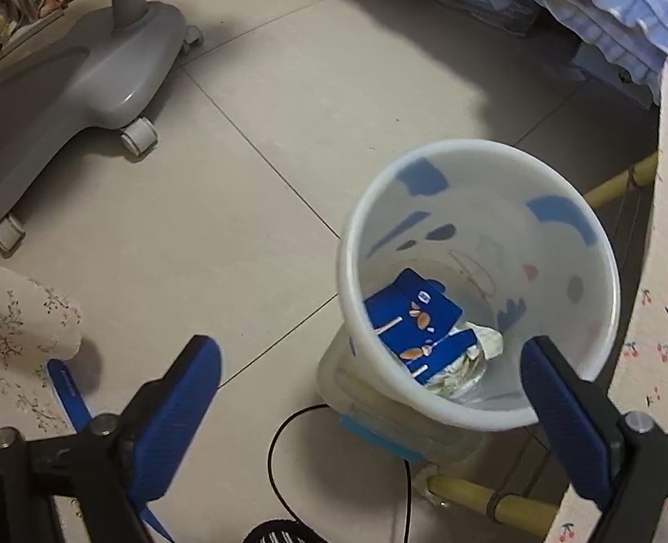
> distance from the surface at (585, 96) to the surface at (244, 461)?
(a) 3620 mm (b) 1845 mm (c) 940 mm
(c) 940 mm
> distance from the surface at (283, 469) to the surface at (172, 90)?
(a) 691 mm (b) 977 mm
(a) 691 mm
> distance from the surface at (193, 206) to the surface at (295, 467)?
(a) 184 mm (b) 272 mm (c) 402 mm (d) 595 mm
(c) 402 mm
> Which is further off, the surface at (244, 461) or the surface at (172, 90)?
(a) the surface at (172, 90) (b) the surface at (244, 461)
(a) the surface at (172, 90)
